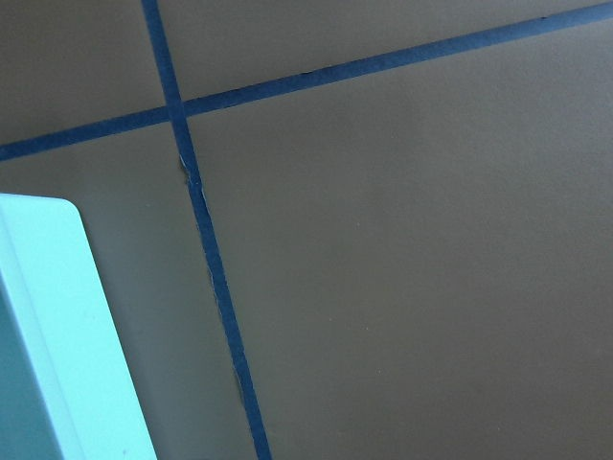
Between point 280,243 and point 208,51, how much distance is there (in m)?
0.134

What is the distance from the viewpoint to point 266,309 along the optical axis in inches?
12.01

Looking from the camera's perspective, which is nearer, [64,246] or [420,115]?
[64,246]

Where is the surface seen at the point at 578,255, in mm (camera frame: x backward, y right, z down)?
(-305, 187, 19)

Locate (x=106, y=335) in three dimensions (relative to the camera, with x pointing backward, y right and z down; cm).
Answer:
(-26.7, -12.1, 6.5)

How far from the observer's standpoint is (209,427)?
1.027 feet

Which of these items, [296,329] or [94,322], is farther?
[296,329]

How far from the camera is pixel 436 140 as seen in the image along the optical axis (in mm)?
295

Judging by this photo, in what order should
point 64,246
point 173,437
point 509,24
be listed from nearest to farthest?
1. point 64,246
2. point 509,24
3. point 173,437

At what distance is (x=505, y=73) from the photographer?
0.957 ft

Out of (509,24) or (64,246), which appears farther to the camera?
(509,24)

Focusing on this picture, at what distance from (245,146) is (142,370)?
17.0cm

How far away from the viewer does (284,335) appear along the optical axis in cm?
30.7

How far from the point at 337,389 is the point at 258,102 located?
0.205m

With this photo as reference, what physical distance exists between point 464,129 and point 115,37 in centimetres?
23.5

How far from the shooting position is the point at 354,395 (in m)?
0.313

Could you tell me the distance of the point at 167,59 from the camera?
0.942 ft

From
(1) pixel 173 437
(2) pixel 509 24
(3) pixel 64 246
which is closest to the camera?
(3) pixel 64 246

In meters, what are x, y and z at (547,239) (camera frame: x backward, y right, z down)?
(-0.304, 0.164, 0.007)

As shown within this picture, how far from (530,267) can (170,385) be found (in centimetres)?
26.3

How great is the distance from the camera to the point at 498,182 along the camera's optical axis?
29.9 centimetres

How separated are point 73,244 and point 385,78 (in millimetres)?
218

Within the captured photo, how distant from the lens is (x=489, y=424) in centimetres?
31.6
